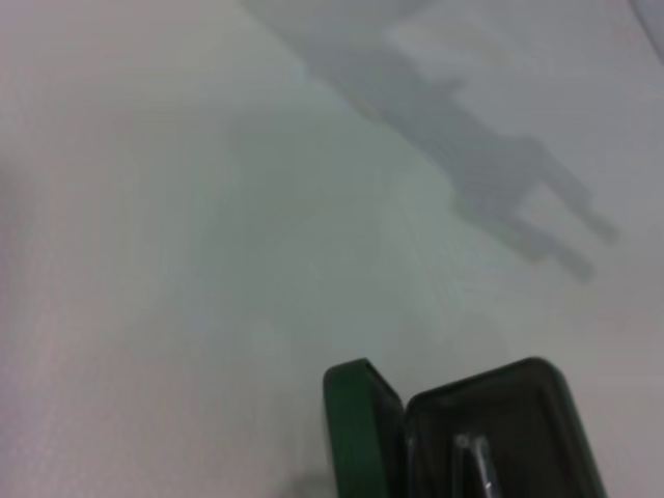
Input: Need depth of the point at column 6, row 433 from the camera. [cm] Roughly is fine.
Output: ~22 centimeters.
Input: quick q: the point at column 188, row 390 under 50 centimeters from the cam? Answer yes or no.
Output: Yes.
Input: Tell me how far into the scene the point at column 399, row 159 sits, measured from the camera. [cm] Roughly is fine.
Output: ~37 centimeters.
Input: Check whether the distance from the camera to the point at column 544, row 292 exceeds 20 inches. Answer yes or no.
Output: No.
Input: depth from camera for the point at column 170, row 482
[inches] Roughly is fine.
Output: ~9 inches.
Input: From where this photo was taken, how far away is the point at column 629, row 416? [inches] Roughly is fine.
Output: ~12 inches.
